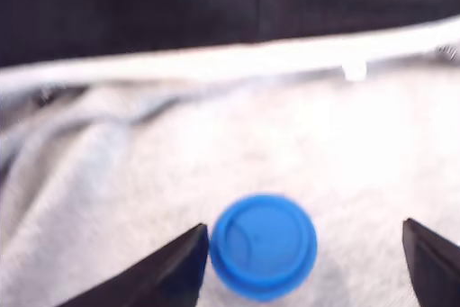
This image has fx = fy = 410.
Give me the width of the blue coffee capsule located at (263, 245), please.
3.7 cm

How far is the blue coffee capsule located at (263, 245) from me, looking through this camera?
13.9 cm

